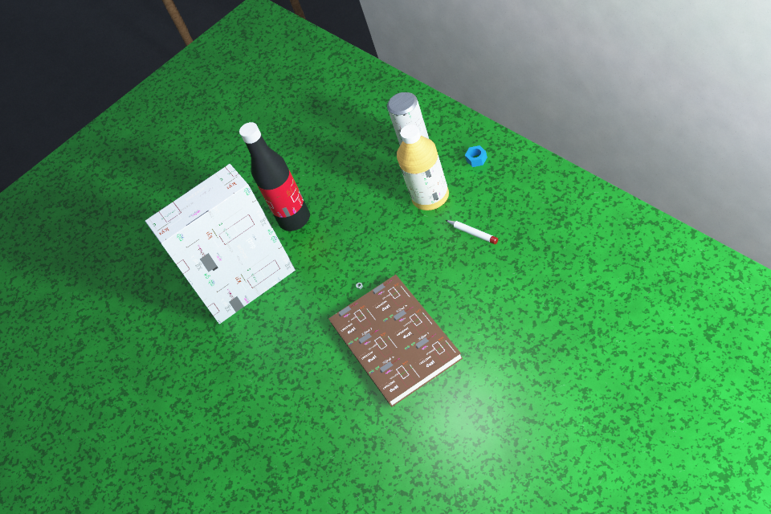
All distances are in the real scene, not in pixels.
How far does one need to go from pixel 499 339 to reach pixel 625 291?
0.205 meters

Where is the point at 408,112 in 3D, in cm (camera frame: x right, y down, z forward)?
(3.9, -24.4, 157.9)

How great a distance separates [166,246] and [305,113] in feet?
1.739

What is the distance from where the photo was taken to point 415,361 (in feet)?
4.668

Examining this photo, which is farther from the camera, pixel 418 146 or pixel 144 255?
pixel 144 255

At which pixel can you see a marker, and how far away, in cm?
(474, 231), 154.8 cm

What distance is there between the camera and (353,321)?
1494 mm

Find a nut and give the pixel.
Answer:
[474,152]

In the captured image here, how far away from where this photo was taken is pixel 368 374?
1443mm

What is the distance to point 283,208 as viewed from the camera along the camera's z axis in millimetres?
1612

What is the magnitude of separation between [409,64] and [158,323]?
109.5 centimetres

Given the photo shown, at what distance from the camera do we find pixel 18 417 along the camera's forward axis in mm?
1566

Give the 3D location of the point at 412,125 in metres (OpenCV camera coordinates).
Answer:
(0.043, -0.212, 1.512)

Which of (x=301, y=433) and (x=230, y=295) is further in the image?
(x=230, y=295)

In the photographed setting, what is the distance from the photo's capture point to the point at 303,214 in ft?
5.403

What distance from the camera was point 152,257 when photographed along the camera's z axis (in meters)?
1.707

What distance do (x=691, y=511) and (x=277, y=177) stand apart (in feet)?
2.669

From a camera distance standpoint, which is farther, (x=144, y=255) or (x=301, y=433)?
(x=144, y=255)

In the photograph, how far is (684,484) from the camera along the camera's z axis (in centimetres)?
123.1
